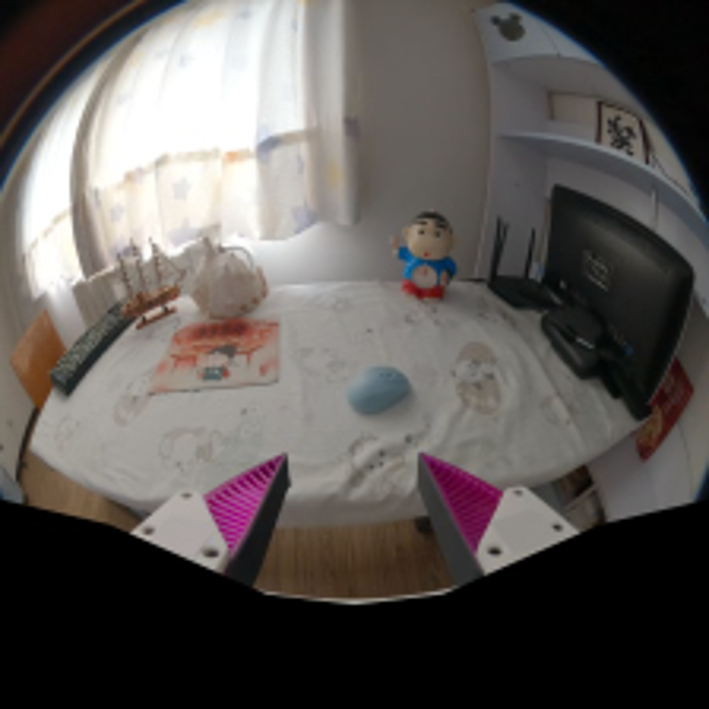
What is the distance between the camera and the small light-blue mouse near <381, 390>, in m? It's 0.406 m away.
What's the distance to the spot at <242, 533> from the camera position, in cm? Approximately 7.6 cm.
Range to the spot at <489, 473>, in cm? It's about 32.0 cm away.
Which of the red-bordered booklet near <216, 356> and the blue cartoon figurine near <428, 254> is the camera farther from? The blue cartoon figurine, by depth.
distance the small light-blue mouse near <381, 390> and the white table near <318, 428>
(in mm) Just about 108 mm.
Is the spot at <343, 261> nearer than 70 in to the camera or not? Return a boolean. True
